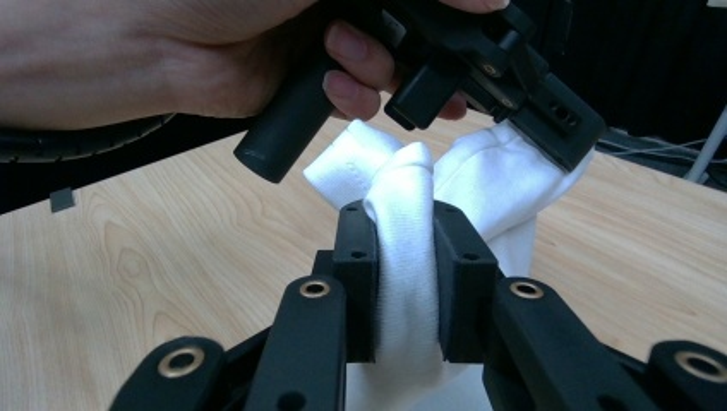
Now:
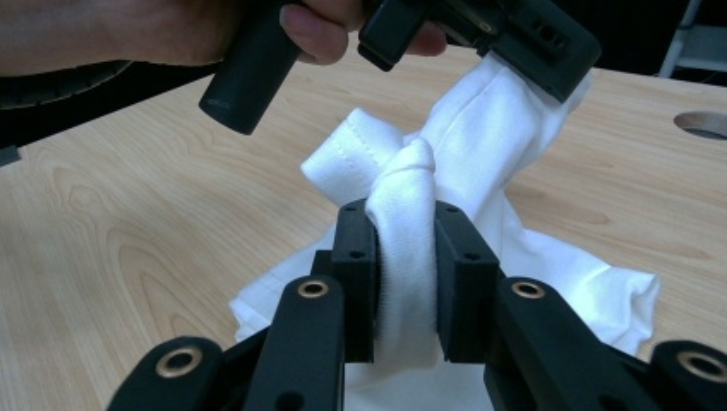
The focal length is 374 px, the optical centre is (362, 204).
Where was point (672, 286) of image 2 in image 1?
out of view
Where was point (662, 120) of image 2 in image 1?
out of view
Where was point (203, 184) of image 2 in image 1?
[251, 266]
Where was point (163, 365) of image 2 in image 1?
on the gripper
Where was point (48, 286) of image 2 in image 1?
[92, 379]
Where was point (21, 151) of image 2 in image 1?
[75, 195]
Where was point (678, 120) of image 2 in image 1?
out of view
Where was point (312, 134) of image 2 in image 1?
hidden
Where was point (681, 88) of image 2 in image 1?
out of view
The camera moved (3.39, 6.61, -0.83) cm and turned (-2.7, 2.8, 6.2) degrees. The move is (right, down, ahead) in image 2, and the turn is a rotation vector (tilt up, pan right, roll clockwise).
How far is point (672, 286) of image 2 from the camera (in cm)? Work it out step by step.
Match in image 1: out of view, so can't triangulate
Estimated depth ≈ 19.5 cm
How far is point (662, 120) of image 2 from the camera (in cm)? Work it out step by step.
Match in image 1: out of view, so can't triangulate
Estimated depth ≈ 31.9 cm
